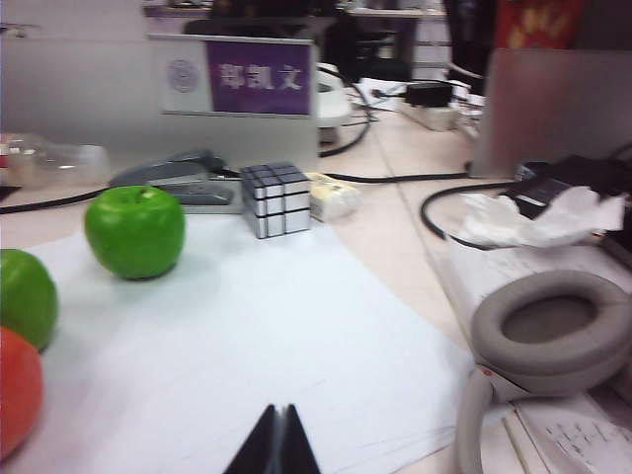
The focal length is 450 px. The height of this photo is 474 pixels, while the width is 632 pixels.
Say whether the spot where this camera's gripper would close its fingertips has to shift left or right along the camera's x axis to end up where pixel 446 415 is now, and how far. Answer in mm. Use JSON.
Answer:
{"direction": "right", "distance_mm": 86}

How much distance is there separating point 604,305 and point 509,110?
363 mm

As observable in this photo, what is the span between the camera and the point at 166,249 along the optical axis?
37.6 centimetres

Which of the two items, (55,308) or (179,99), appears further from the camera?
(179,99)

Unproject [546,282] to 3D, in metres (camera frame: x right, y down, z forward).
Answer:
(0.151, 0.032, 0.304)

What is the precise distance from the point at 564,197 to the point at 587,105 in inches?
7.88

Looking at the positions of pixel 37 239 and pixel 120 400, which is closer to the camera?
pixel 120 400

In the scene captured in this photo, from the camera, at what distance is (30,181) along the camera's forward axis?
21.43 inches

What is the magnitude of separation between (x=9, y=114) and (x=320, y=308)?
479 mm

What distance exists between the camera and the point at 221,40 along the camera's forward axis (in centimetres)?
51.0

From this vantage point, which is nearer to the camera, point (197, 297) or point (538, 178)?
point (197, 297)

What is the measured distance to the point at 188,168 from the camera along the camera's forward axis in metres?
0.503

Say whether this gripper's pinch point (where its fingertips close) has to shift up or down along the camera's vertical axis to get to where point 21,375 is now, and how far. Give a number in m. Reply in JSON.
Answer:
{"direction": "down", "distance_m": 0.034}

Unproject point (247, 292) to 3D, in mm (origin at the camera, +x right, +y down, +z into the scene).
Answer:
(-63, 48, 379)

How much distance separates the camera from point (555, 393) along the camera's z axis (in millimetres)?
264

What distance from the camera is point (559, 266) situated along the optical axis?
1.370 feet

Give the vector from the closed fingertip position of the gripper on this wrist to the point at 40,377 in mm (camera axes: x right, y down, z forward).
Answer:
(-146, 41, 152)

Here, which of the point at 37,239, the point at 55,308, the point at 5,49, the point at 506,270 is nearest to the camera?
the point at 55,308

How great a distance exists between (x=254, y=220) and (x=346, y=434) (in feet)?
0.820

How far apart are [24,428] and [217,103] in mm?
410

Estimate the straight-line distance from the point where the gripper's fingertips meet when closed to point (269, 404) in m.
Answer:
0.193

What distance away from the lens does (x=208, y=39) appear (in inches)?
20.04

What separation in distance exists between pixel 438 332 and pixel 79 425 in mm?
247

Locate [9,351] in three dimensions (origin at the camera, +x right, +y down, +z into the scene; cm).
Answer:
(-16.0, 5.9, 23.0)

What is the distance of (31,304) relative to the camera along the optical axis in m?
0.285

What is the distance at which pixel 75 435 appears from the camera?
25.9 cm

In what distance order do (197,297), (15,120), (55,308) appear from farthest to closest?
(15,120)
(197,297)
(55,308)
